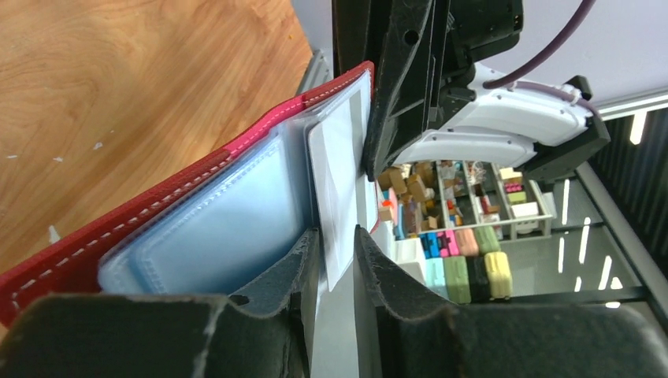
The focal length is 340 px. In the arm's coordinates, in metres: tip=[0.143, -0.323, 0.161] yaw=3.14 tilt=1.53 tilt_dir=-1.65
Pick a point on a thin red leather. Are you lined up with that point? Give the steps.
Thin red leather: at (59, 271)
Spot straight below the gripper: (336, 232)
Gap right in the image ≈ -0.085 m
Gap up in the image ≈ -0.044 m
Image right, in the arm's axes = (cos(yaw), sin(yaw)) = (cos(3.14), sin(3.14)) = (-1.000, 0.002)
Image up, in the arm's axes = (-sin(yaw), cos(yaw)) = (-0.002, -1.000)
Move = gap right × image right + gap up × image up = -0.085 × (-1.000, 0.002) + (-0.044) × (-0.002, -1.000) = (0.085, 0.044) m
New position = tip + move = (0.143, -0.323) + (0.085, 0.044) = (0.228, -0.279) m
Distance to move = √(0.085² + 0.044²) = 0.096 m
Lined up (within 0.02 m)? 0.096 ≥ 0.02, so no
